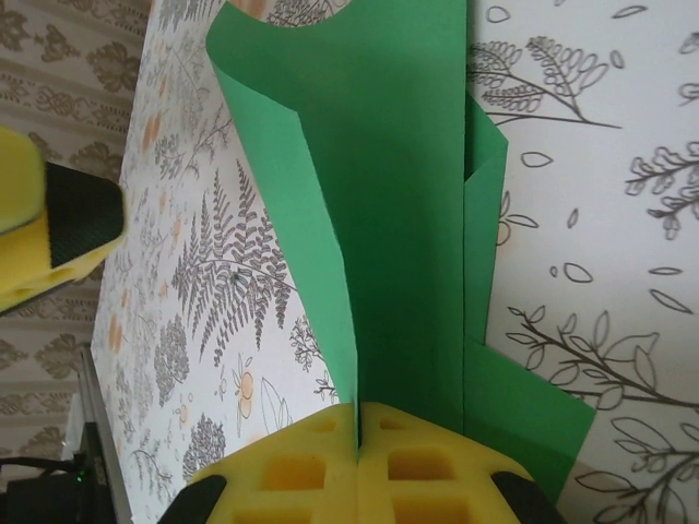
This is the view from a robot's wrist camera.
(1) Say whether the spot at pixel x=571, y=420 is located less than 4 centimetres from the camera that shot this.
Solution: No
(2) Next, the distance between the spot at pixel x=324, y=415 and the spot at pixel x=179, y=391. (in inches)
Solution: Approx. 7.2 inches
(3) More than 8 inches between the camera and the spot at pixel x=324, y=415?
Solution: No
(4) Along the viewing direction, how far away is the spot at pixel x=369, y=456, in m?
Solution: Approx. 0.067 metres
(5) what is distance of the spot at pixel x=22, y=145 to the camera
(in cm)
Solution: Approx. 7.8 centimetres
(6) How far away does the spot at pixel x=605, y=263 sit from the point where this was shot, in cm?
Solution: Approx. 6.9 centimetres
